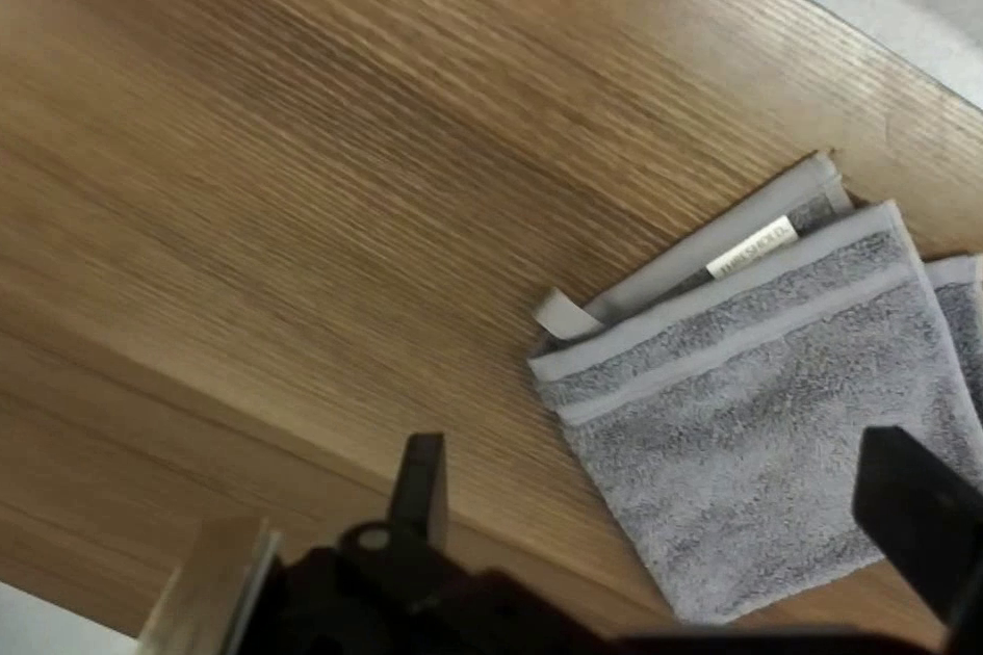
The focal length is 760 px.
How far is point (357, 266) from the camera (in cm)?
35.9
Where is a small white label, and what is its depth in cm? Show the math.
Position in the image: (753, 247)
Edges: (707, 269), (793, 225)
Apparent size = sqrt((793 - 707)^2 + (269 - 225)^2) = 97 px
Real size: about 4.1 cm
Depth = focal length * real size / apparent size = 760 * 4.1 / 97 = 32.1 cm
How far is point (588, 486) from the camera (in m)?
0.400
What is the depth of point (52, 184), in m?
0.353
